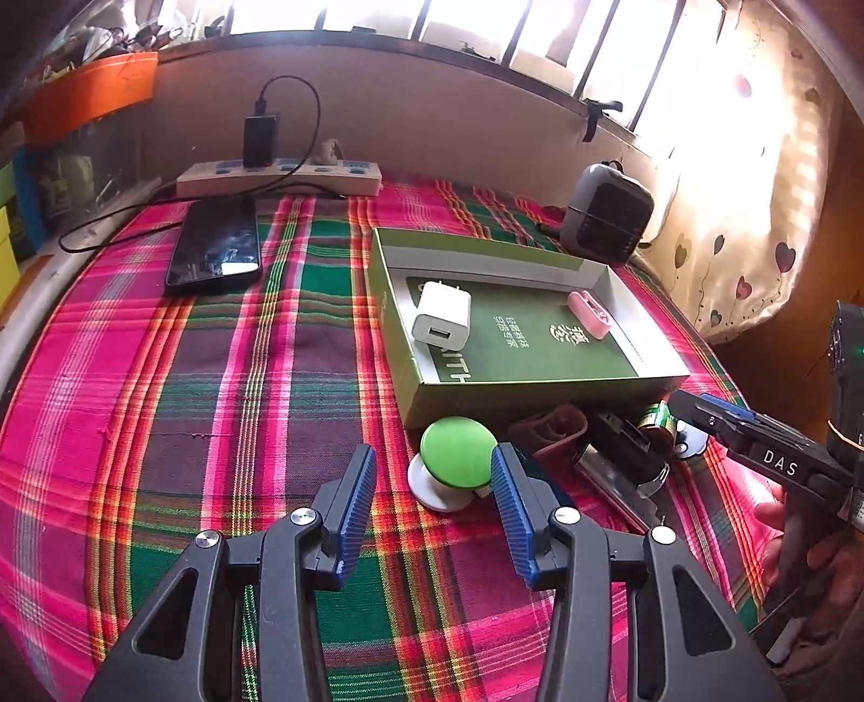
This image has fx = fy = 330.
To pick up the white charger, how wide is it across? 1.3 inches
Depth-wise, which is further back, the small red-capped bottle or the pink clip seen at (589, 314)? the pink clip
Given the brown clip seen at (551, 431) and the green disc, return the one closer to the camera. the green disc
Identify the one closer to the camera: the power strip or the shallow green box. the shallow green box
